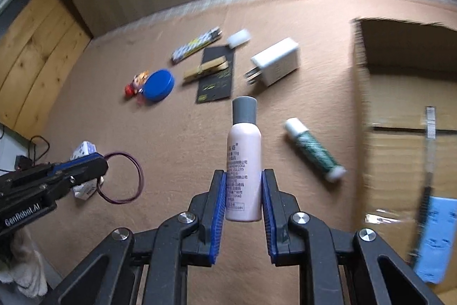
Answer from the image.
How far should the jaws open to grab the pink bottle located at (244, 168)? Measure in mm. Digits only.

19

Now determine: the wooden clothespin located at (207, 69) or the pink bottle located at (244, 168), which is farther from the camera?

wooden clothespin

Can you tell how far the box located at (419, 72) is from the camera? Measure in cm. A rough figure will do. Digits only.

19

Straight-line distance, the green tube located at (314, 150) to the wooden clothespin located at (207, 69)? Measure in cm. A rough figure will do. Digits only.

17

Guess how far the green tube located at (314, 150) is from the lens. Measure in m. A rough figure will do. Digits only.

0.18

